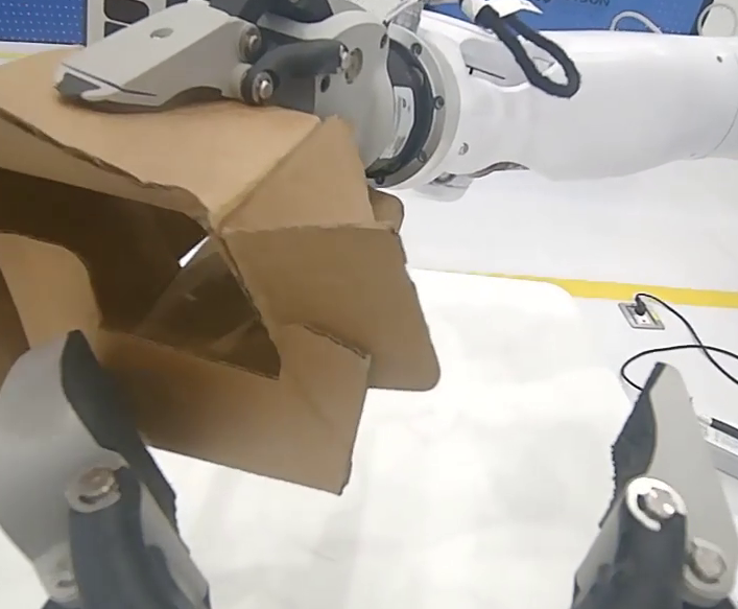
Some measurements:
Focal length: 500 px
what depth is the spot at pixel [60, 42] at
Use cm. Use a full sentence.

The spot at pixel [60, 42] sits 271.6cm from the camera.

Am I right that the spot at pixel [719, 373] is closer to the camera than the spot at pixel [286, 412], or not?

no

How far into the scene is the spot at pixel [62, 592], counting from the camera (cm)? Use a full sentence.

The spot at pixel [62, 592] appears at a camera distance of 7.2cm.

depth of the spot at pixel [709, 538]
Use cm. Use a full sentence.

The estimated depth of the spot at pixel [709, 538] from the camera is 7.5cm.

Which of the spot at pixel [171, 193] and the spot at pixel [705, 401] is at the front, depth-wise? Use a full sentence.

Depth-wise, of the spot at pixel [171, 193] and the spot at pixel [705, 401], the nearer is the spot at pixel [171, 193].

Compute the norm of the vector from the spot at pixel [62, 592] to the spot at pixel [60, 42]. Use cm. Use a full sentence.

The estimated distance from the spot at pixel [60, 42] to the spot at pixel [62, 592] is 339.9cm.

